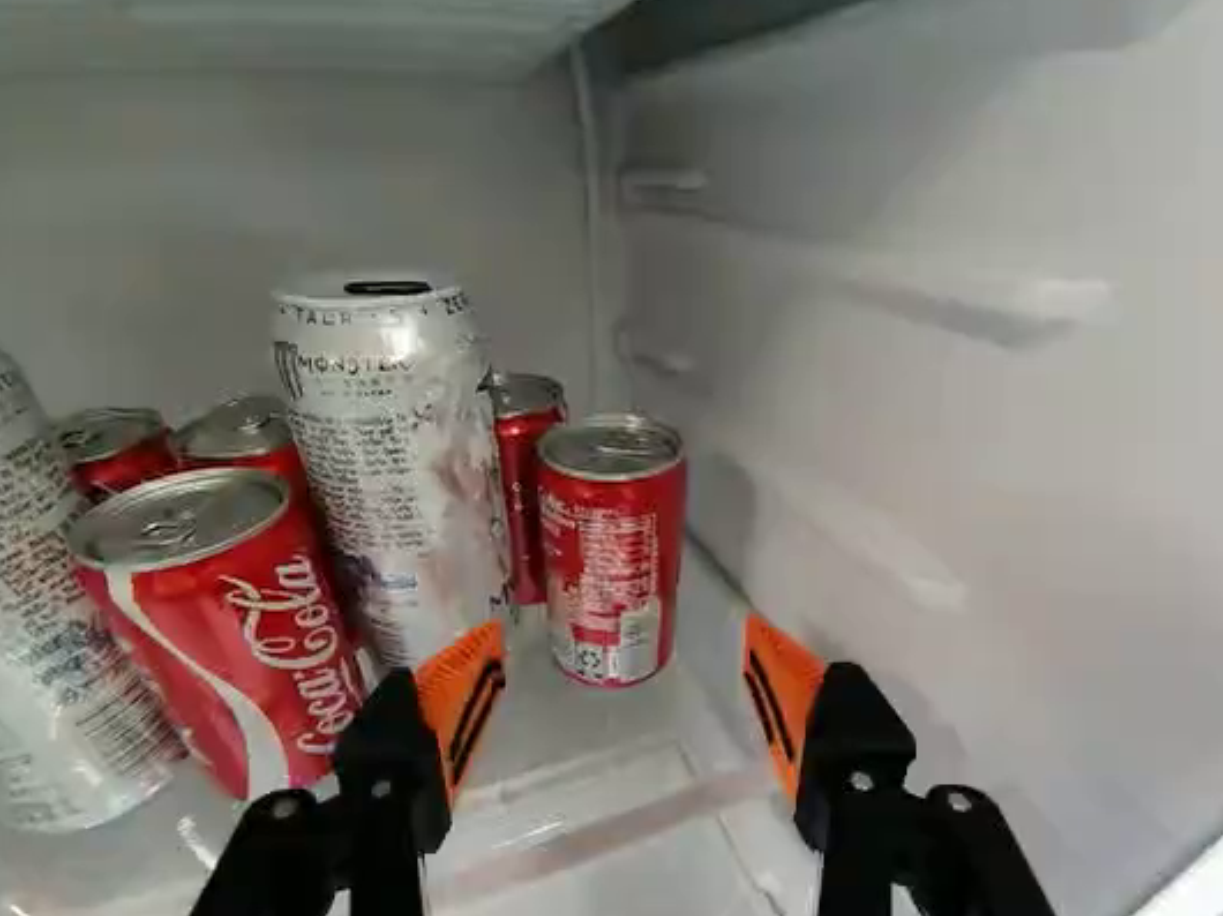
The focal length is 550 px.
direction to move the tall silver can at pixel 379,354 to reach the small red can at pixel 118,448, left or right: left
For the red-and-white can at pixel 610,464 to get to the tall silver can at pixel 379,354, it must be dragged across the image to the left.
